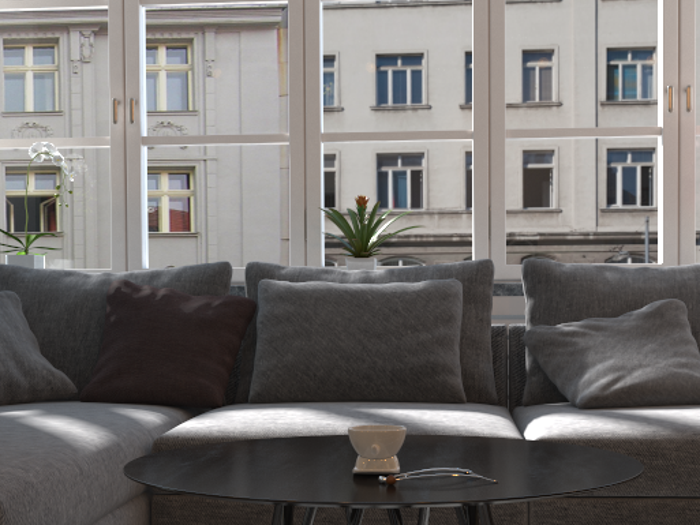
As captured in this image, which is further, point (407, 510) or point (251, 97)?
point (251, 97)

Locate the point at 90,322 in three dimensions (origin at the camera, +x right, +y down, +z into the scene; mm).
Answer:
(-839, 195, 3898)

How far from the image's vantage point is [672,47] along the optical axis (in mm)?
4473

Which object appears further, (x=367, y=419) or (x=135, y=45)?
(x=135, y=45)

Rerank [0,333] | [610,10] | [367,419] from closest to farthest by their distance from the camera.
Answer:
1. [367,419]
2. [0,333]
3. [610,10]

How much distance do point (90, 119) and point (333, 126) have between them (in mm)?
12645

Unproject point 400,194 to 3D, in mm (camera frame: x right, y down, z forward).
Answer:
(2502, -3351, 60230)

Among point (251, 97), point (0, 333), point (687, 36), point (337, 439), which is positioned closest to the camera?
point (337, 439)

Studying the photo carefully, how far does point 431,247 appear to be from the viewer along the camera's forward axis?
59641mm

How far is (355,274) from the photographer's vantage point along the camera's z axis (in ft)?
13.1

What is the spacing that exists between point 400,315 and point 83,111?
61269mm

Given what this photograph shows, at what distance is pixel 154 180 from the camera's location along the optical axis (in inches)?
2448

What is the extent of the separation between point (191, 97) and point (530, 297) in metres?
59.2

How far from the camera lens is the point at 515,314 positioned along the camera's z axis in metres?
4.17

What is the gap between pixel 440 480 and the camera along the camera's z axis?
1.76m

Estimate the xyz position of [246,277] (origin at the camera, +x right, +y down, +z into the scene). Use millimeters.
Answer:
(-344, 51, 4008)

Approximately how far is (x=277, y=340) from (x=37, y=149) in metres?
1.38

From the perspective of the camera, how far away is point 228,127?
6145cm

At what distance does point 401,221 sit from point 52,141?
5564 centimetres

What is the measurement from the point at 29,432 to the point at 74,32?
206 ft

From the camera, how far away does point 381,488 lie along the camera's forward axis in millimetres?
1684

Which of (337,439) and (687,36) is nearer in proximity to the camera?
(337,439)

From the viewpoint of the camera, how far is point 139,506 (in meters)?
2.99
